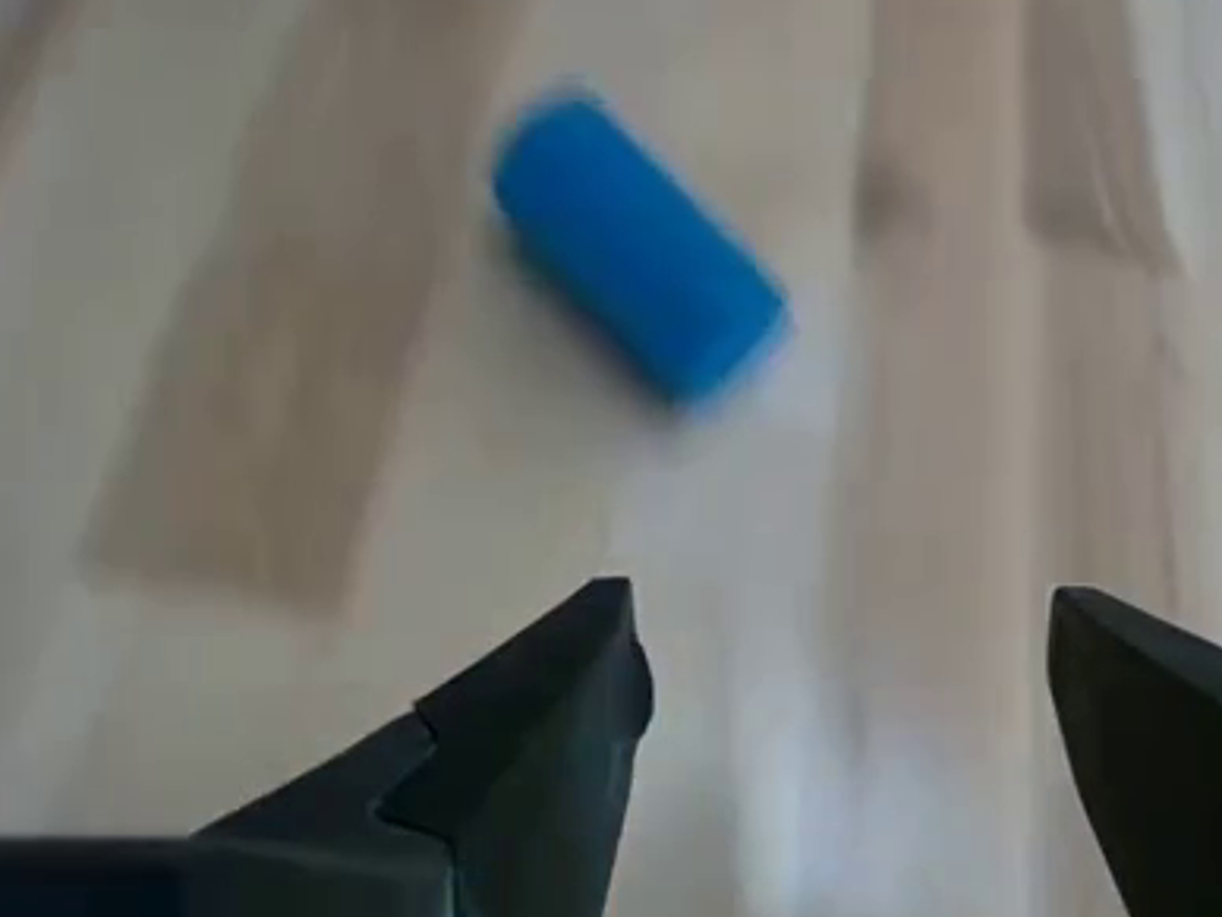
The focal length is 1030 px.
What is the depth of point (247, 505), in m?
0.189
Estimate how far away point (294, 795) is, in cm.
6.3
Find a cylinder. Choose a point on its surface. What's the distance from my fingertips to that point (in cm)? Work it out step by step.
Where the fingertips would meet: pixel (855, 627), depth ≈ 10.9 cm
Cylinder: pixel (634, 250), depth ≈ 19.6 cm
Ahead = object depth - fingertip depth = 19.6 - 10.9 = 8.7 cm
Right of the fingertips ≈ -3.4 cm
Down from the fingertips ≈ -5.7 cm
Total distance = √(ahead² + right² + down²) = √(8.7² + (-3.4)² + (-5.7)²) = 10.9 cm
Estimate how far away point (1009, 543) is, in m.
0.214
